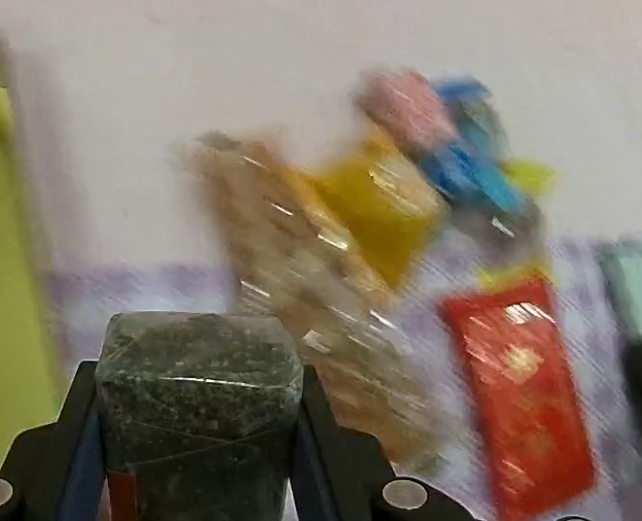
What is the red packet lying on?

The red packet is lying on a purple and white checked cloth.

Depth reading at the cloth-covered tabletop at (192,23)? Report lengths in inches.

11.4

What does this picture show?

A gripper holds a dark green speckled block in clear wrapping above a checked cloth, with a blurry assortment of colourful, shiny packets beyond it.

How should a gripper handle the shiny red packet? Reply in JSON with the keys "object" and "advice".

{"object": "shiny red packet", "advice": "Grip it gently across its narrow sides and avoid squeezing hard, so the wrapper isn't crushed or torn."}

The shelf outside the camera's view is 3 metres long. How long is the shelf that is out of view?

The shelf is 3 metres long.

